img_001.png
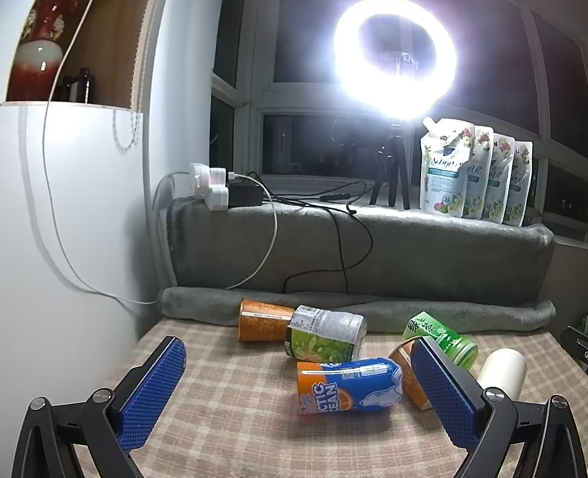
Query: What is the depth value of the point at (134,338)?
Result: It's 429 mm away.
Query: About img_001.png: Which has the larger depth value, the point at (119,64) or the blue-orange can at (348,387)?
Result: It's the point at (119,64).
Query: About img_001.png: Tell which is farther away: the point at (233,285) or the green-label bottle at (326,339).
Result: I'd go with the point at (233,285).
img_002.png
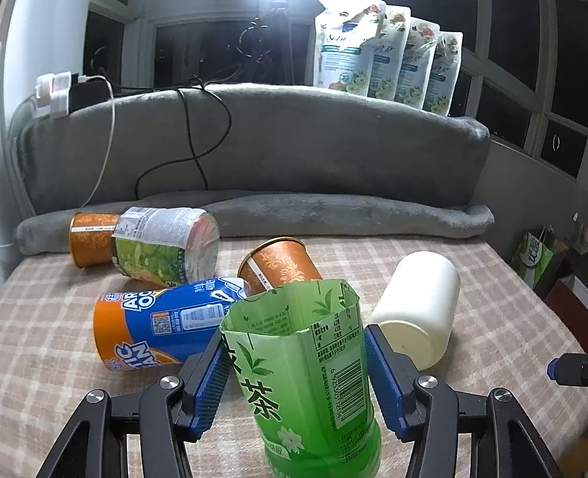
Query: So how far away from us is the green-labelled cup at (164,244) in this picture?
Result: It's about 215 mm away.
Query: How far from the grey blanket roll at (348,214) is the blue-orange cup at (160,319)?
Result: Best guess: 280 mm.
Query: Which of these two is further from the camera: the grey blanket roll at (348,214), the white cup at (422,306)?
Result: The grey blanket roll is further.
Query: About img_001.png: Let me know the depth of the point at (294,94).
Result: I'd estimate 1054 mm.
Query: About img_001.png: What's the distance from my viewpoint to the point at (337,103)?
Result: 1052 mm from the camera.
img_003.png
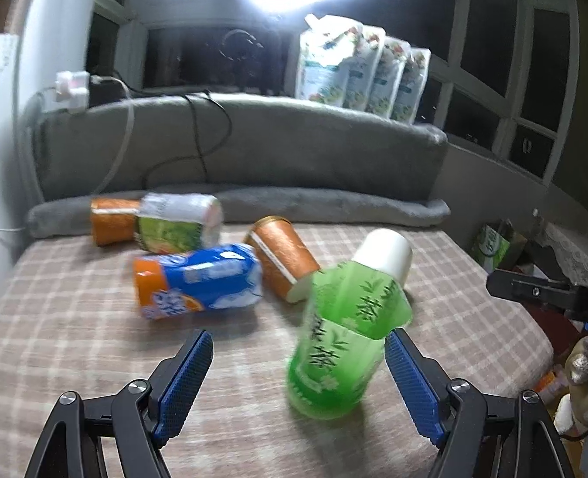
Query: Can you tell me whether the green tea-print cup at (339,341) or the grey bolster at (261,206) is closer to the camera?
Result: That would be the green tea-print cup.
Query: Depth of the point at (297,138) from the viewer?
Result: About 426 mm.
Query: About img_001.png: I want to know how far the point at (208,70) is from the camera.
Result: Approximately 638 mm.
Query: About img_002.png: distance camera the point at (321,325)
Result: Depth: 85 mm.
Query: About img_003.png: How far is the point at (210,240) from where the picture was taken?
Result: Roughly 316 mm.
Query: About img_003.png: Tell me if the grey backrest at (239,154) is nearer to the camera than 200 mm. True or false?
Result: False
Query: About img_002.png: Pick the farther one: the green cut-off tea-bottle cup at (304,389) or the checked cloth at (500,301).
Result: I'd go with the checked cloth.
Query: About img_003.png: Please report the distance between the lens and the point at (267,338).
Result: 249 mm from the camera.
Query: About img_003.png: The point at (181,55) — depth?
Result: Maybe 874 mm.
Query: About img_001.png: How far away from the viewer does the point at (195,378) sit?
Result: 314 mm.
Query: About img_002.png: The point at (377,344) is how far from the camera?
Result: It's roughly 97 mm from the lens.
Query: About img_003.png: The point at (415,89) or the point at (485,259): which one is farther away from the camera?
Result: The point at (485,259), I'd say.
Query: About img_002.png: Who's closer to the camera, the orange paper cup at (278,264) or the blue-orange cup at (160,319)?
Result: It looks like the blue-orange cup is nearer.
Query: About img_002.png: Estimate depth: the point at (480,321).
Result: Close to 250 mm.
